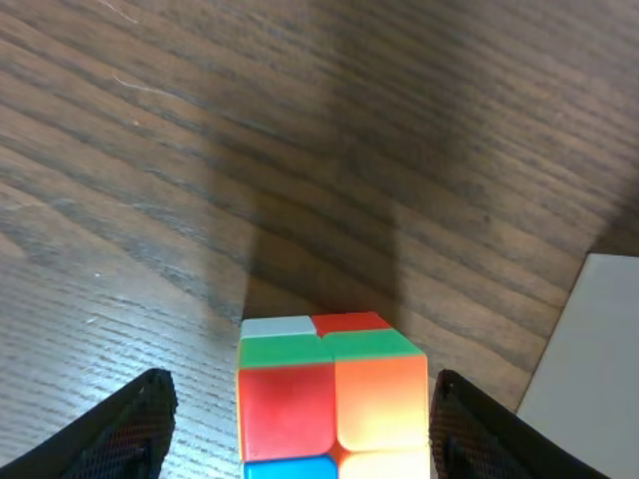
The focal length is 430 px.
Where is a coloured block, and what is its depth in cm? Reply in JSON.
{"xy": [288, 419], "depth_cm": 10.8}
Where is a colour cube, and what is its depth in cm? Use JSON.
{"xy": [333, 373], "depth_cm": 10.9}
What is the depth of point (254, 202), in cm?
15.4
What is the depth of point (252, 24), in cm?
15.1
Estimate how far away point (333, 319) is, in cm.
15.0
